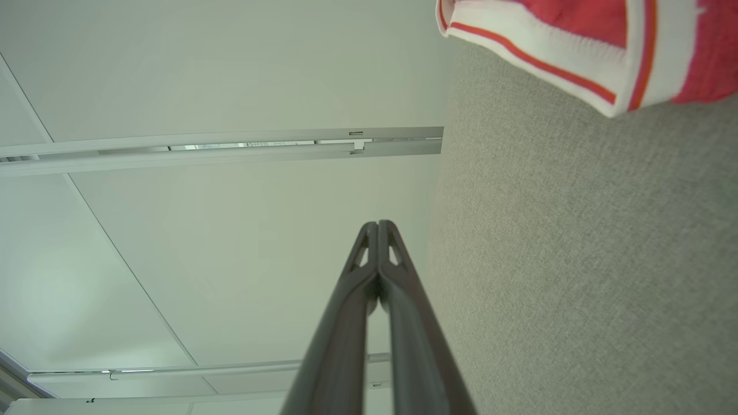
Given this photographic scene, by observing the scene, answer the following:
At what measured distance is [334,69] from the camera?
0.611 metres

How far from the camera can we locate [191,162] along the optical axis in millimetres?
689

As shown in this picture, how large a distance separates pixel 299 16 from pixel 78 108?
0.546 metres

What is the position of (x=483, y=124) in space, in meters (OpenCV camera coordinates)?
(0.105, -0.076, 0.257)

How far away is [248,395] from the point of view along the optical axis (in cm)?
127.2

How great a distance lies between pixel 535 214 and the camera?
19.0cm

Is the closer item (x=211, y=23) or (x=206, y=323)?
(x=211, y=23)

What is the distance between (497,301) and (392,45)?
551 mm

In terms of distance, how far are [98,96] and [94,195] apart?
278 millimetres

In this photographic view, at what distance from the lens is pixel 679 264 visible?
0.356 ft

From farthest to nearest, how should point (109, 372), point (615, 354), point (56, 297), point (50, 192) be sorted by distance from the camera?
1. point (109, 372)
2. point (56, 297)
3. point (50, 192)
4. point (615, 354)

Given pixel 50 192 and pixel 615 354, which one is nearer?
pixel 615 354

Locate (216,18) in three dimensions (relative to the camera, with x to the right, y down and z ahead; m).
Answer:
(-0.296, -0.371, 0.540)

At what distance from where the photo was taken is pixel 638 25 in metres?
0.090

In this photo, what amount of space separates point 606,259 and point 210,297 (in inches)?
41.75

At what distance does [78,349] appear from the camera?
105.0cm

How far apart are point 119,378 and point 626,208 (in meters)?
1.750

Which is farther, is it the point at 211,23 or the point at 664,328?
the point at 211,23

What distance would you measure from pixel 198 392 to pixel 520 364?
1554mm

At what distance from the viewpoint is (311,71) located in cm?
60.8

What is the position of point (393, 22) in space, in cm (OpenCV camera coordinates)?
(5.3, -37.7, 57.1)

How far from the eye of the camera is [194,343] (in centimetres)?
106.7

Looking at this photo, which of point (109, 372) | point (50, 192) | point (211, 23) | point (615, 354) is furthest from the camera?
point (109, 372)
